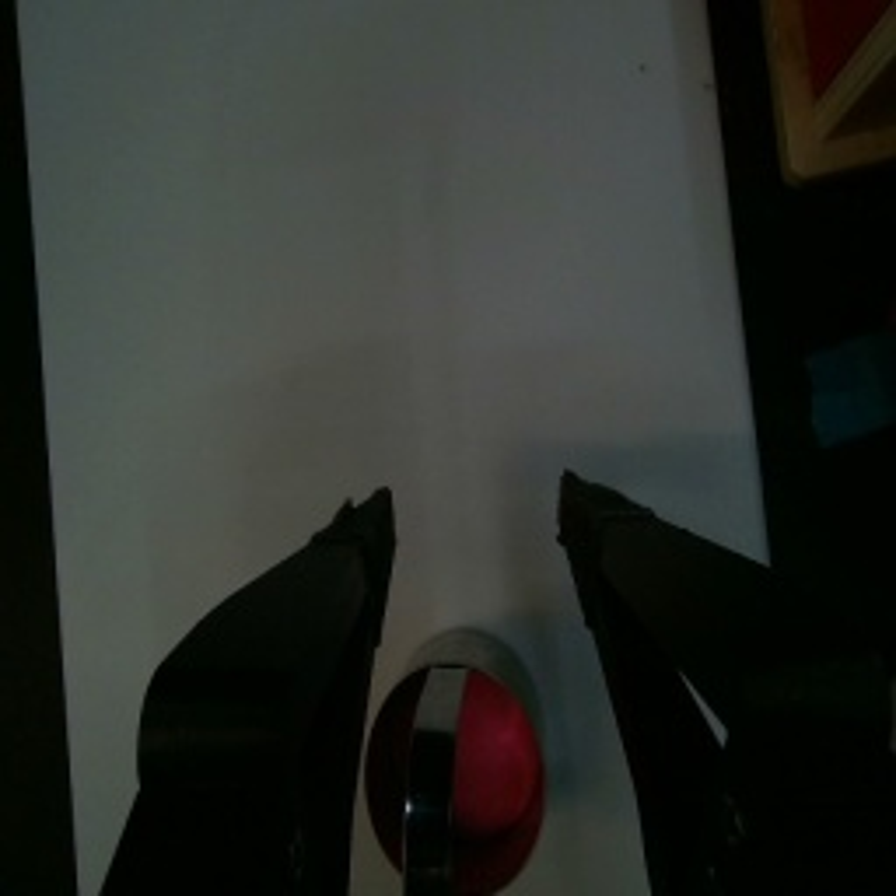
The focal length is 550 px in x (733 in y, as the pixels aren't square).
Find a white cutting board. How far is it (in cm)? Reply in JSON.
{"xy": [386, 285], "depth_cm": 21.5}
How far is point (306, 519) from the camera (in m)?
0.216
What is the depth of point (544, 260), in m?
0.208
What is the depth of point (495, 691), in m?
0.183
